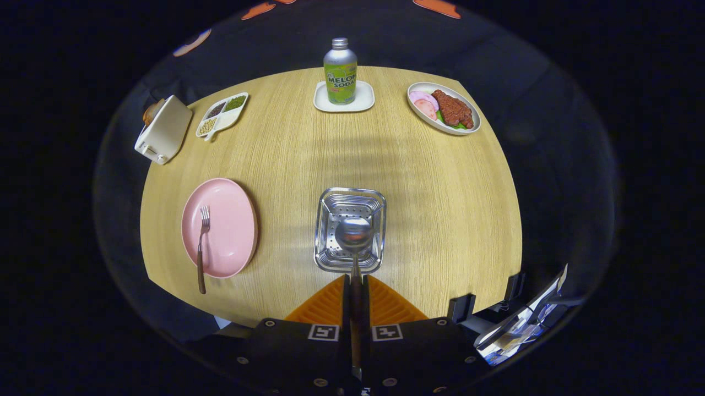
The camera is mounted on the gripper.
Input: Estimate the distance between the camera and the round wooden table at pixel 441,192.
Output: The range from the camera to the round wooden table at pixel 441,192 is 311 mm.
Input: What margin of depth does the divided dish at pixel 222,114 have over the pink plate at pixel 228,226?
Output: How much farther the divided dish at pixel 222,114 is than the pink plate at pixel 228,226 from the camera: 43 mm.
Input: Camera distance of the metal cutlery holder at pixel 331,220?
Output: The photo places the metal cutlery holder at pixel 331,220 at a depth of 273 mm.
